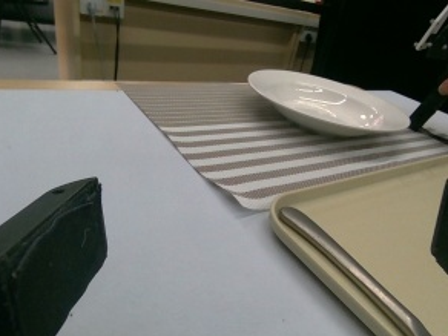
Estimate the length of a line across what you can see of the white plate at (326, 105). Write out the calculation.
Actual size: about 19.3 cm
Opposite edges: (249, 84), (405, 129)
Apparent size = sqrt((405 - 249)^2 + (129 - 84)^2) = 162 px
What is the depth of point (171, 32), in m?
1.57
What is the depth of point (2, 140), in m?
0.26
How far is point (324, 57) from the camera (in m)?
1.64
